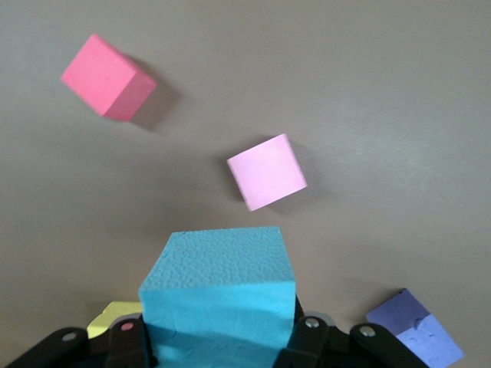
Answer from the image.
Q: Compared to the blue block at pixel [217, 293], is the yellow block at pixel [116, 310] more to the left or to the right in this photo?
[A] right [B] left
A: B
Q: Given the location of the blue block at pixel [217, 293], what camera-frame translation (left/right, up/down, forward/back) would bring the pale pink block at pixel [266, 172] to it?
[A] 3.0 cm right; 5.3 cm down; 19.4 cm back [B] 3.0 cm left; 5.3 cm down; 19.4 cm back [C] 3.0 cm right; 5.3 cm up; 19.4 cm back [D] 3.0 cm left; 5.3 cm up; 19.4 cm back
A: B
Q: Given a 10 cm finger opening, is the pale pink block at pixel [266, 172] too wide?
[A] Yes [B] No
A: B
Q: For the blue block at pixel [217, 293] to reach the yellow block at pixel [116, 310], which depth direction relative to the camera is needed: farther or closer?
[A] closer [B] farther
A: B
Q: To reach the pale pink block at pixel [266, 172], which vertical direction in the picture must the yellow block at pixel [116, 310] travel?
[A] down [B] up
A: B
